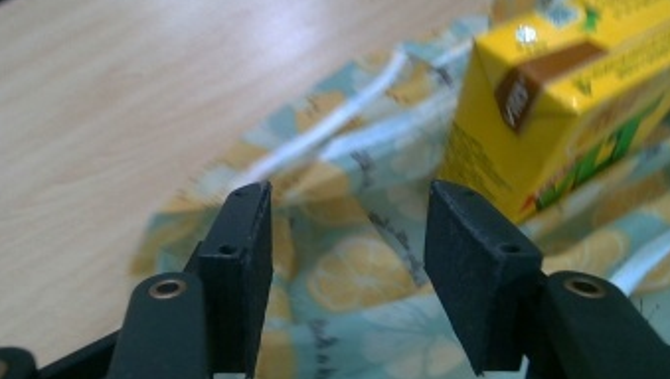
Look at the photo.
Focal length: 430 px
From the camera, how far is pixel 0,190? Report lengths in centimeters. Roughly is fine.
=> ~25 cm
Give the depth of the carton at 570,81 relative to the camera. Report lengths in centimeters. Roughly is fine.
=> ~12 cm
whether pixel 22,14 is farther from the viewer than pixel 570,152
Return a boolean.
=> True
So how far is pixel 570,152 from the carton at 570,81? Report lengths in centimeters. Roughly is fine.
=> ~3 cm
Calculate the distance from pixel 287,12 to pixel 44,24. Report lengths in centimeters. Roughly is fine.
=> ~21 cm
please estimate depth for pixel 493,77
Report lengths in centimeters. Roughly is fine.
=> ~14 cm
